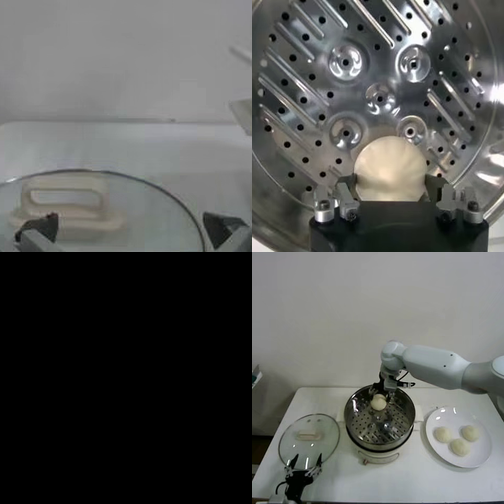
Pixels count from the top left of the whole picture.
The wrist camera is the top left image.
The point at (164, 113) or the point at (168, 240), farther from camera?
point at (164, 113)

Assess if the point at (230, 132) is at a larger distance from the camera than the point at (47, 184). Return a boolean.
True

Which one's nearer, the point at (2, 191) or the point at (223, 95)?
point at (2, 191)

How far is the point at (173, 225) away from the point at (164, 113)? (Unit: mm) Just the number.
322

What's the straight distance from the point at (2, 191) over to the point at (47, 184)? (Unit: mm) Just the number.
141

Depth estimate for the point at (173, 225), please. (Unit: mm) Just the number.
394

